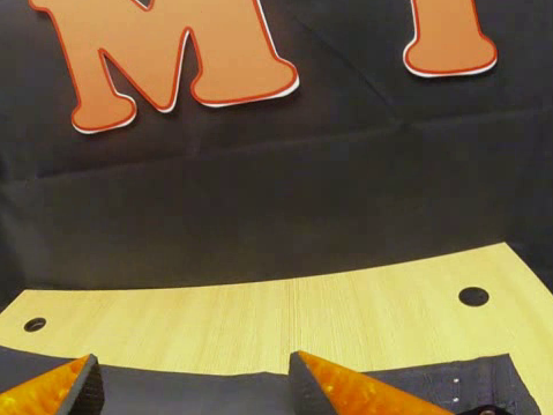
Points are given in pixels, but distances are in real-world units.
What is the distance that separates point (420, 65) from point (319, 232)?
338mm

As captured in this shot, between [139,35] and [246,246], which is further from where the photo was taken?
[246,246]

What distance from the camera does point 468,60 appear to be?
1.480 ft

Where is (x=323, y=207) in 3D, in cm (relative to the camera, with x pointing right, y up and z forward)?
(7.6, 0.0, 58.4)

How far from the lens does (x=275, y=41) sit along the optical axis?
1.435 ft

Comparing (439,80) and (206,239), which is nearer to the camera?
(439,80)

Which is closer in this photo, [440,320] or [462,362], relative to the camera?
[462,362]

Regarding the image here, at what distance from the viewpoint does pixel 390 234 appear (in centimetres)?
62.0

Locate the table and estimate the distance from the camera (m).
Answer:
[322,316], 0.567 m

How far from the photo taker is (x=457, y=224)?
2.031ft

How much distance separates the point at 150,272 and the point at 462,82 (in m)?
0.65

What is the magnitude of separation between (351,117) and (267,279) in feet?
1.17

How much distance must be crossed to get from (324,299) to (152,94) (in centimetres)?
45.9

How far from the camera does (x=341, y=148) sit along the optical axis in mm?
528

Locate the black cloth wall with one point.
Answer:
[182,178]

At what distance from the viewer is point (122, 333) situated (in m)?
0.57

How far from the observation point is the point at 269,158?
1.751 ft

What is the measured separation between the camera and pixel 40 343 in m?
0.54

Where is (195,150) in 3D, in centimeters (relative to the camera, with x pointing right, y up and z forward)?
(-11.7, 9.5, 52.4)
